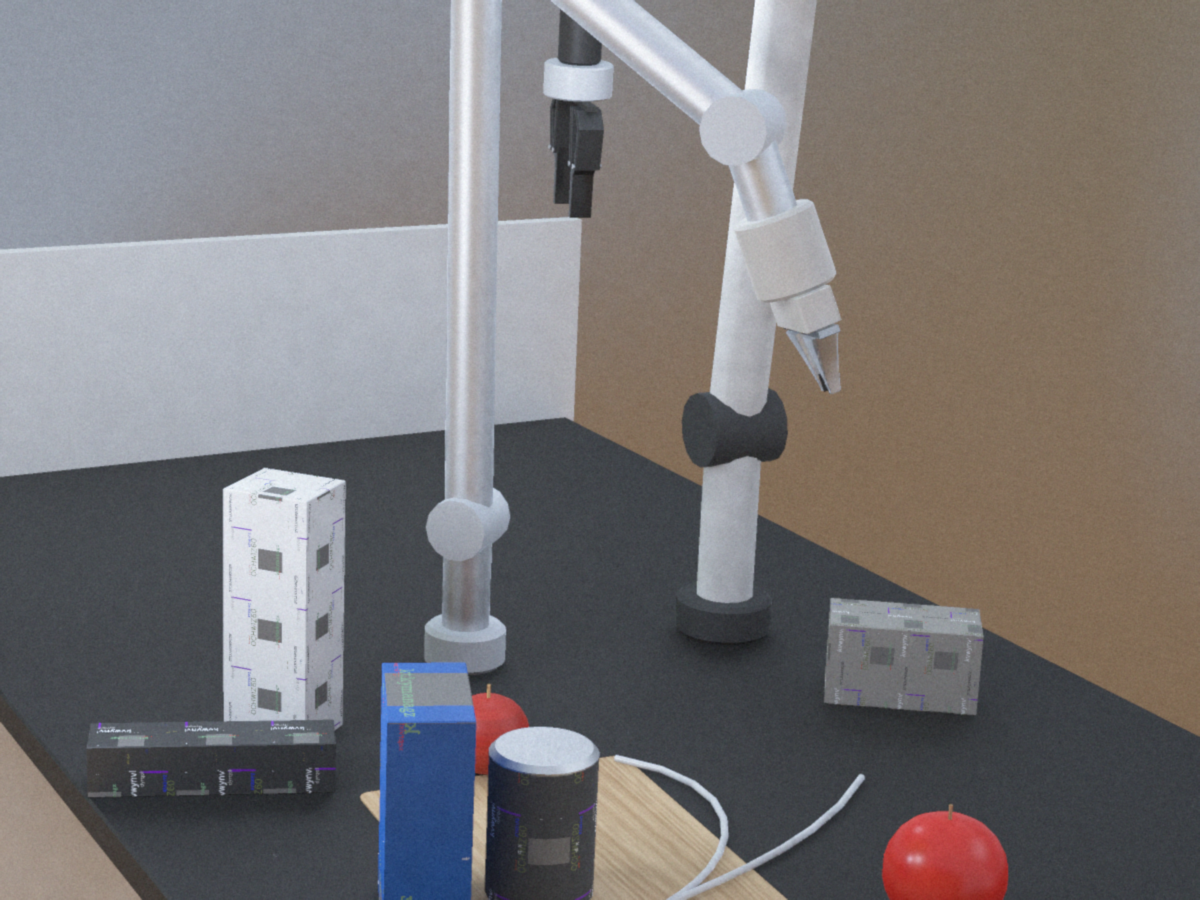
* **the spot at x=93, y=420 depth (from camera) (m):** 2.50
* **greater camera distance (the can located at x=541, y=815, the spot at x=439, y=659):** spot at x=439, y=659
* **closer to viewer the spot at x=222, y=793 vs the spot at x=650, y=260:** spot at x=222, y=793
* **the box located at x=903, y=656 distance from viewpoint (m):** 1.92
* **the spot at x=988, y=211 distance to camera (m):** 4.07
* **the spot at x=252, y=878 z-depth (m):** 1.58
